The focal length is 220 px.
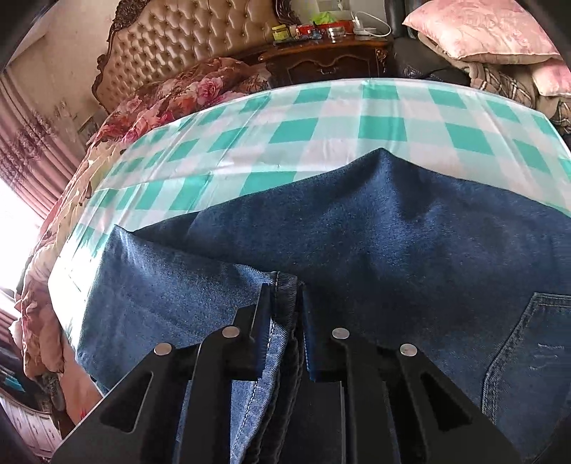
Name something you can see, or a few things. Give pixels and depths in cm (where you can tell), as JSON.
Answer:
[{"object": "back pocket", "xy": [535, 338]}, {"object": "floral quilt", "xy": [171, 96], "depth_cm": 77.1}, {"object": "green-and-white checked cloth", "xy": [321, 118], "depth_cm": 26.2}, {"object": "dark wooden nightstand", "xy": [328, 57], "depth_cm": 68.7}]

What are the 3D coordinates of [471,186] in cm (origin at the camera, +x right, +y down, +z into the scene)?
(14.0, -3.7, 12.0)

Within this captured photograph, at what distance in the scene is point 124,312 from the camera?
0.17m

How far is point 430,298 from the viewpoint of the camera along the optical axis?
10.5 centimetres

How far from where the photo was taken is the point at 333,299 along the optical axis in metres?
0.13

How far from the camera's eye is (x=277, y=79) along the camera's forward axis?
83.4 centimetres

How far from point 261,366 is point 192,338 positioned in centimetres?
9.9

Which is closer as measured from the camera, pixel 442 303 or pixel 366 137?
pixel 442 303

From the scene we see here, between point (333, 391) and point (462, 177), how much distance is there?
20.6cm

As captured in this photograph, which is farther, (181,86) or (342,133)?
(181,86)

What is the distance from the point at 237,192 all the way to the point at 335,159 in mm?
108

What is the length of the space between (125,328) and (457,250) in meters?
0.29

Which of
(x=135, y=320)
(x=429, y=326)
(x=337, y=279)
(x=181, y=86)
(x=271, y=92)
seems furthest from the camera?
(x=181, y=86)

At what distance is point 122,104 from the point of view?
1068mm

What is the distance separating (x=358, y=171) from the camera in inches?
6.37

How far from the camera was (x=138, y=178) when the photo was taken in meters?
0.38

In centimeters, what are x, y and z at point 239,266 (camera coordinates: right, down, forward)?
(-3.3, 2.1, 15.3)

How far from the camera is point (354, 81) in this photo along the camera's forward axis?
0.993ft
